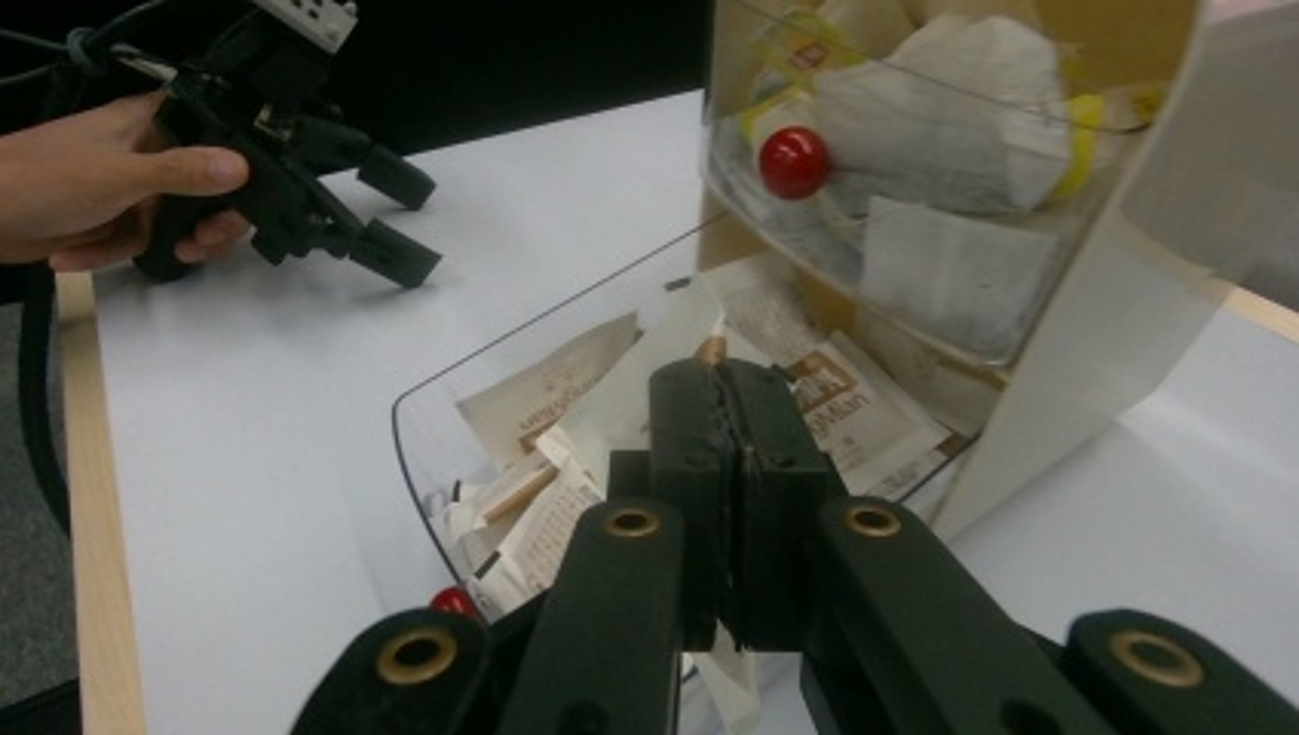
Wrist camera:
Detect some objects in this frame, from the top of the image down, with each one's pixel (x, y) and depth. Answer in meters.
white plastic wrapper: [966, 117], 0.132 m
red ball: [795, 163], 0.157 m
clear plastic bin: [939, 166], 0.141 m
white plastic wrapper: [969, 283], 0.147 m
red ball: [454, 601], 0.180 m

